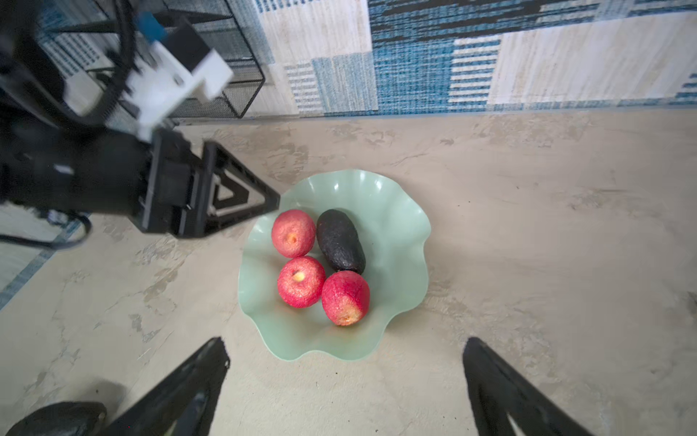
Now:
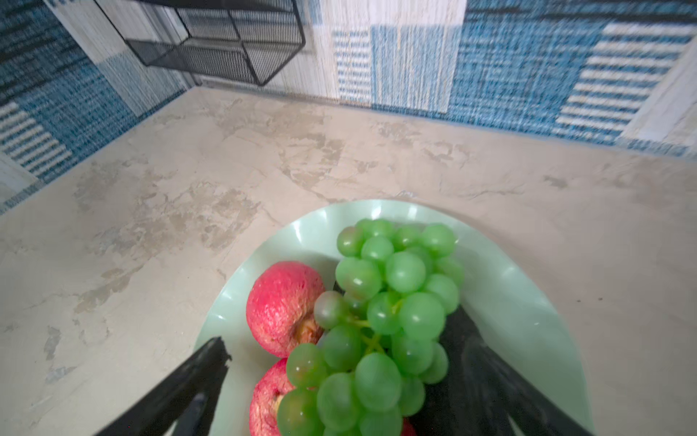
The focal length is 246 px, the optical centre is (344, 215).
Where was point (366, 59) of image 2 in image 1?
[313, 82]
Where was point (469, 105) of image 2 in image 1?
[392, 101]
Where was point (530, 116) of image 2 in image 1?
[431, 101]
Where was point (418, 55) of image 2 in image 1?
[349, 74]
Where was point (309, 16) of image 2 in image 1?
[264, 58]
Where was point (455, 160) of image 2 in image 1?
[386, 142]
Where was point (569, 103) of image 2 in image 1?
[451, 88]
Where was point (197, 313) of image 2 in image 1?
[234, 276]
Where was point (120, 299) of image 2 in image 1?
[175, 285]
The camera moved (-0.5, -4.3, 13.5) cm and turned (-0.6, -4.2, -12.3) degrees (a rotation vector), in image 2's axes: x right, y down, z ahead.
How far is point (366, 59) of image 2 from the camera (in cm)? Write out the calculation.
In image 1: (313, 82)
Lens distortion: small, but non-square pixels can throw off triangulation
Estimated depth: about 39.7 cm
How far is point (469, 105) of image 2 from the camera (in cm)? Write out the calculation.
In image 1: (392, 101)
Lens distortion: small, but non-square pixels can throw off triangulation
Estimated depth: about 36.8 cm
